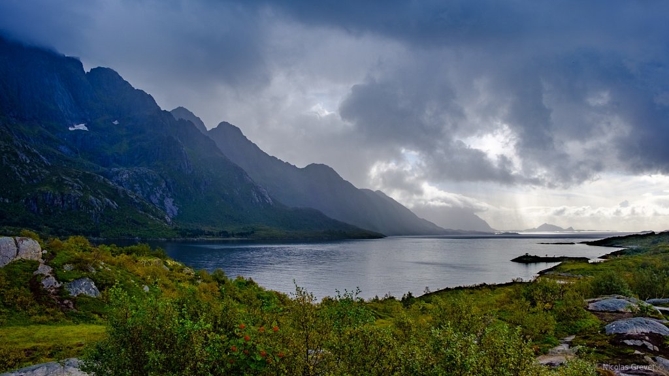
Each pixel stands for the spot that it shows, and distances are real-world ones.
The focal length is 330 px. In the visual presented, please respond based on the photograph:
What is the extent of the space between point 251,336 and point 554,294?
39.9 meters

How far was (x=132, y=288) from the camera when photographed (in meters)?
32.4

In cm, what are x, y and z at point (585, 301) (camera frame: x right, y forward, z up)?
(2645, 3456, -1197)

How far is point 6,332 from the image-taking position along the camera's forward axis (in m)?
21.3

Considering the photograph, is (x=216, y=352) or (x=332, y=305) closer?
(x=216, y=352)

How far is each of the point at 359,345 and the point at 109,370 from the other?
869cm

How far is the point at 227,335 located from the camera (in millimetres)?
11883

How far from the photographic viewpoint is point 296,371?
10039mm

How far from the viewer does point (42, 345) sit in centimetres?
1936

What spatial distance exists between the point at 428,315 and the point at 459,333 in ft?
85.8

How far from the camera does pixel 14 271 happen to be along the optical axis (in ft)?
89.7

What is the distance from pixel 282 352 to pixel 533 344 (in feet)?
65.4

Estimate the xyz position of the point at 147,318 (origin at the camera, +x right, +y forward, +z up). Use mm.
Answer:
(-6200, 10844, -4317)

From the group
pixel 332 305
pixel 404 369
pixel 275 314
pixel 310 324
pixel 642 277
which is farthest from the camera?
pixel 642 277

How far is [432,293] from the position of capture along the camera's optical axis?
67.1 meters

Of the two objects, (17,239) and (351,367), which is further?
(17,239)

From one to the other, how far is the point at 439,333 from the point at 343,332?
348cm

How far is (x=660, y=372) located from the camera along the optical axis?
15.9 meters

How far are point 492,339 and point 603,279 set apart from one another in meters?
44.0

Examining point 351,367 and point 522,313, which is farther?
point 522,313

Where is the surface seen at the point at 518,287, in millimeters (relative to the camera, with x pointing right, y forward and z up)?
(27230, 48469, -14751)

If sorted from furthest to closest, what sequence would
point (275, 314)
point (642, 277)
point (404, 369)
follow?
point (642, 277) → point (275, 314) → point (404, 369)

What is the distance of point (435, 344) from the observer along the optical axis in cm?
971
